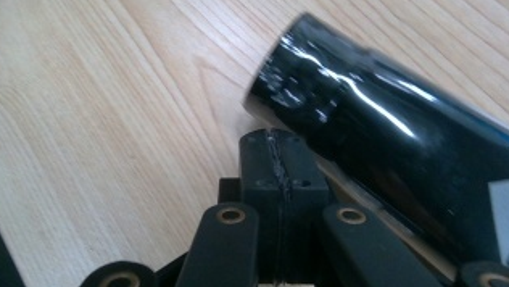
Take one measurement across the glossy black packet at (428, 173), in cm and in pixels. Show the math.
Actual size ≈ 4.0 cm
Endpoints: (401, 221), (468, 107)
Apparent size = √((468 − 401)² + (221 − 107)²) = 132 px
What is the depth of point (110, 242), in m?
0.12
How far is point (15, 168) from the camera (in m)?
0.14
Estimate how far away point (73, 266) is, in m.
0.12
